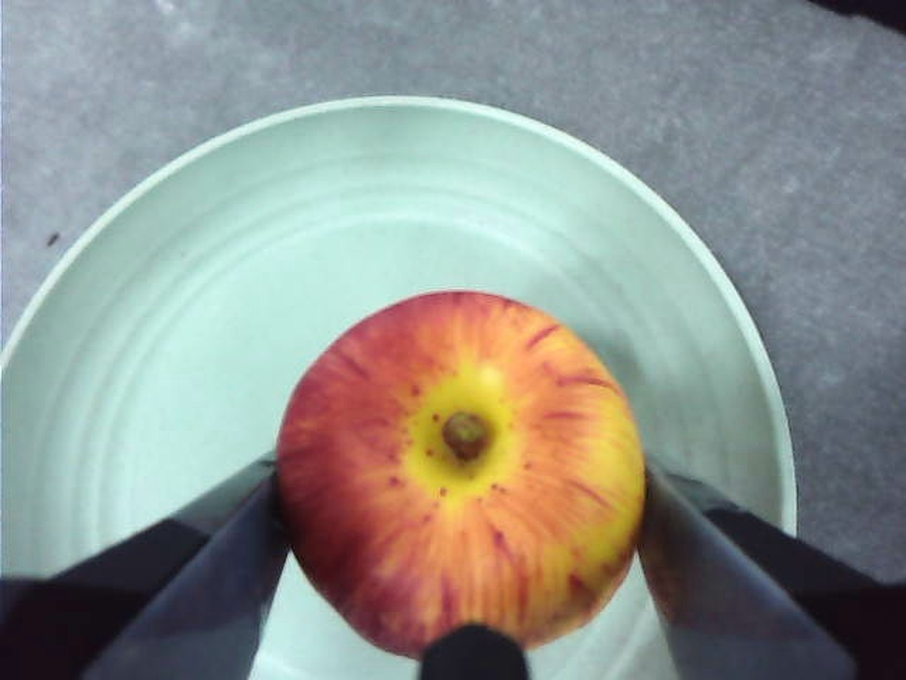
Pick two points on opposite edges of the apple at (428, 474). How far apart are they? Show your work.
Physical span: about 6.3 cm
Edges: (279, 488), (641, 456)
Span in pixels = sqrt((641 - 279)^2 + (488 - 456)^2) = 363 px
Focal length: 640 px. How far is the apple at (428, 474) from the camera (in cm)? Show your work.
Depth = focal length * physical span / span in pixels = 640 * 6.3 / 363 = 11.1 cm
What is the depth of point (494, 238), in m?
0.191
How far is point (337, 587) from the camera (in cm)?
10.1
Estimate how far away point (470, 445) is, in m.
0.104
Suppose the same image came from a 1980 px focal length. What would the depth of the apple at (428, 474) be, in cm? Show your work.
Depth = focal length * physical span / span in pixels = 1980 * 6.3 / 363 = 34.4 cm
